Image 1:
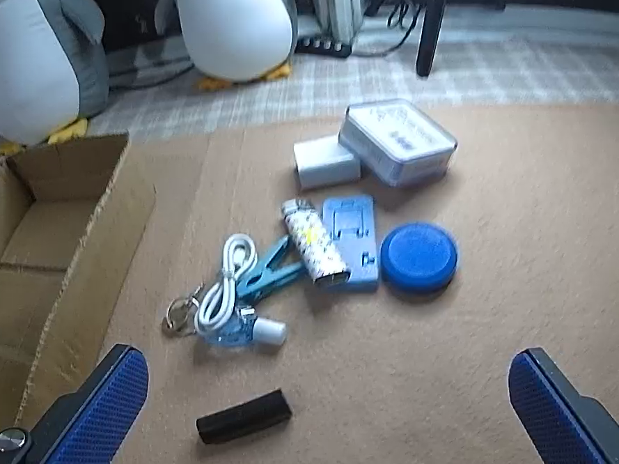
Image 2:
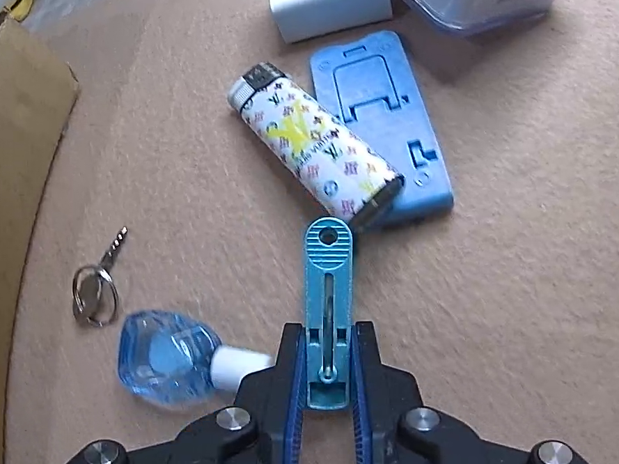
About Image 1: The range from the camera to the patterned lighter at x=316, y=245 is 11 inches.
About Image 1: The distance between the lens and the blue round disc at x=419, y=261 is 10 inches.
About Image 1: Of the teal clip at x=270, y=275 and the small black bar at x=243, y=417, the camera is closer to the small black bar.
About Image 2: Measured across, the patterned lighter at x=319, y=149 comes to 1 inch.
